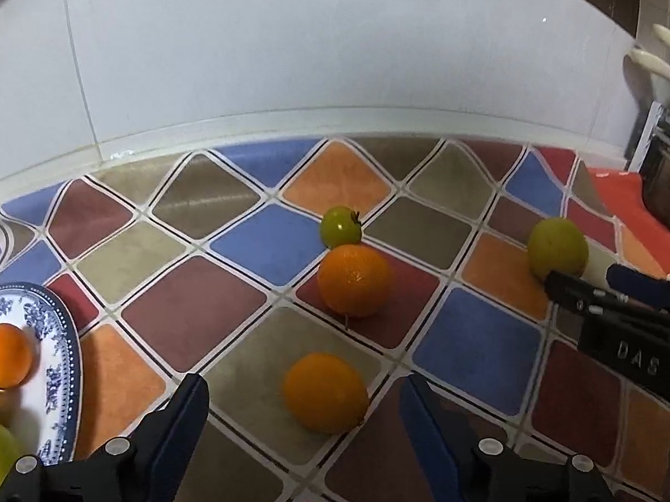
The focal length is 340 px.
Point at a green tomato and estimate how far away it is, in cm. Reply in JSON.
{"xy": [339, 228], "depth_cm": 20.4}
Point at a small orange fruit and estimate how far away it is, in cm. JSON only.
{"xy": [324, 391], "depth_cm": 12.8}
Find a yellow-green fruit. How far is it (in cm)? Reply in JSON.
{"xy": [556, 245], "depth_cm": 17.7}
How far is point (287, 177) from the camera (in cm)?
25.5
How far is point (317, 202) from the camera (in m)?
0.256
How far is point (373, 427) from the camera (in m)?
0.141
